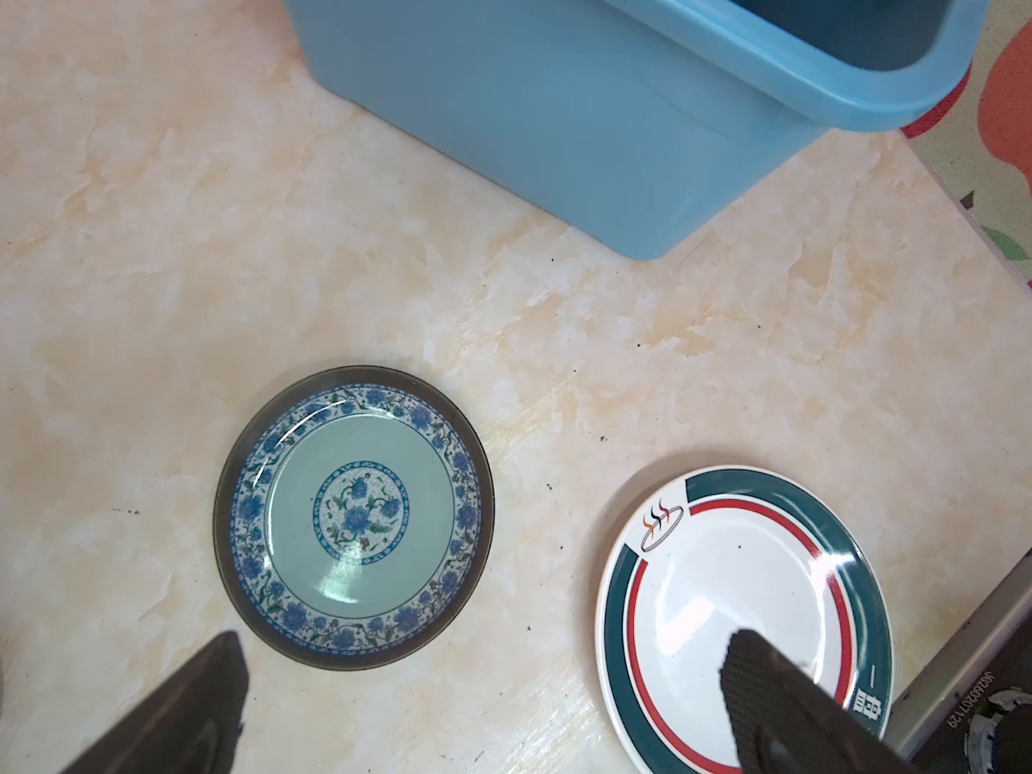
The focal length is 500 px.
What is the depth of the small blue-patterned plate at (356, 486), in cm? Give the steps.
Actual size ≈ 15.1 cm
Edge pixels: (214, 518), (493, 518)
Apparent size = 493 - 214 = 279 px
Distance from the camera = focal length × actual size / apparent size = 500 × 15.1 / 279 = 27.1 cm
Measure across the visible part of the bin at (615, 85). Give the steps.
Actual size ≈ 31.9 cm
Edge pixels: (333, 91), (948, 91)
Apparent size = 948 - 333 = 615 px
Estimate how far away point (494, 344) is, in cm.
32.4
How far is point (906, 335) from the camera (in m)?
0.363
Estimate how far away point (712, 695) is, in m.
0.298
